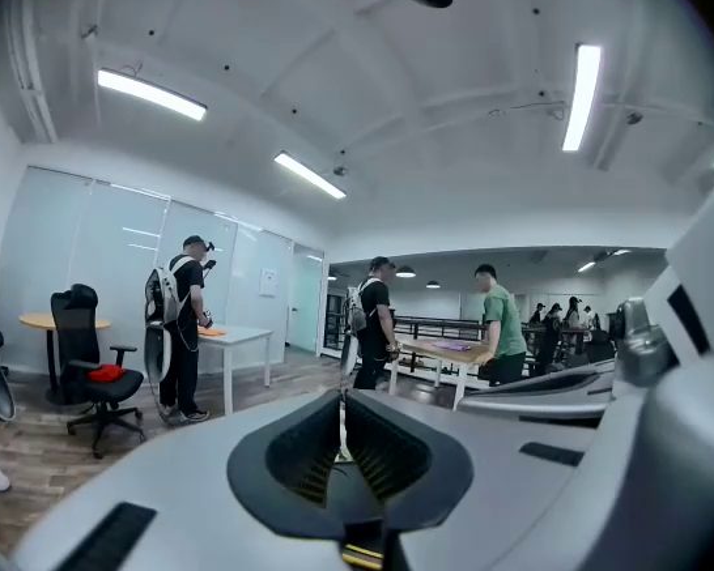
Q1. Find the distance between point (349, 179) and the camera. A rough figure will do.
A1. Roughly 3.7 meters

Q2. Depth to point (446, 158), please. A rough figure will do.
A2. Roughly 3.0 meters

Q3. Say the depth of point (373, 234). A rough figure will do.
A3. Roughly 4.0 meters

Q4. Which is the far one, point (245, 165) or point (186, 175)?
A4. Point (245, 165)

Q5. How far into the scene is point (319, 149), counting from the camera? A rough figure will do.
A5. Roughly 2.8 meters

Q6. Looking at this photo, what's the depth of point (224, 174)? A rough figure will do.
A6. Roughly 2.6 meters

